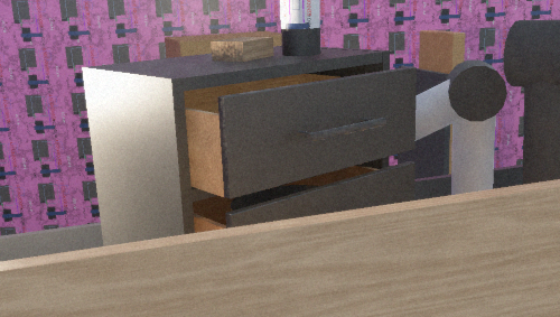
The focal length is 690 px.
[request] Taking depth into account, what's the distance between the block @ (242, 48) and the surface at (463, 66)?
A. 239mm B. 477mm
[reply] B
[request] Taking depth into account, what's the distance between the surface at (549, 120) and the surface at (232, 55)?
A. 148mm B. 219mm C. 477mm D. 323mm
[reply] C
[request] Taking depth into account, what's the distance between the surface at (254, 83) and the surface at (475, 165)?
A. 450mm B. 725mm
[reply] A
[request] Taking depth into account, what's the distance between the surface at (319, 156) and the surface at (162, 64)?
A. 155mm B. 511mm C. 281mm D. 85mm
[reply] C
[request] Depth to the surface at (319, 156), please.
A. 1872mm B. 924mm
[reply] B
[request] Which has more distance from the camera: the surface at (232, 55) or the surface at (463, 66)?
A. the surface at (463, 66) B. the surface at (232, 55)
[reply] A
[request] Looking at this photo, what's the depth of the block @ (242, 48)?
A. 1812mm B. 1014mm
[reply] B
